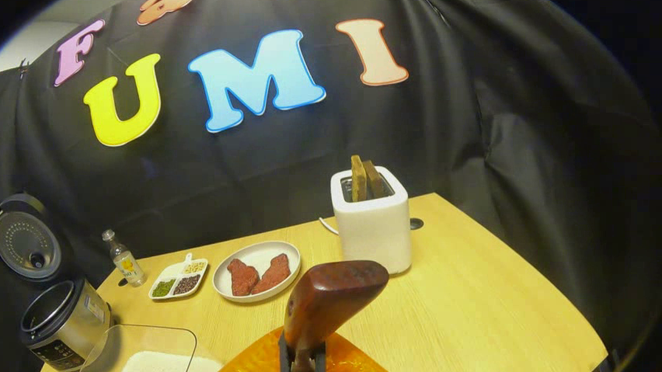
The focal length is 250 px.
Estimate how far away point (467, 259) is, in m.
0.389
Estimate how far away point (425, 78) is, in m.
0.593
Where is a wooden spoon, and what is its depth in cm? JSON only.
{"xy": [329, 300], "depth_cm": 7.7}
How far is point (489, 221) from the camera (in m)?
0.655
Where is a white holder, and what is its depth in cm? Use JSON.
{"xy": [372, 223], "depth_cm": 36.3}
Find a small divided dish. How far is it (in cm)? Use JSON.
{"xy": [178, 284], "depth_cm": 53.4}
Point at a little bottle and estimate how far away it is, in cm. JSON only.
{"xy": [123, 257], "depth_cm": 54.8}
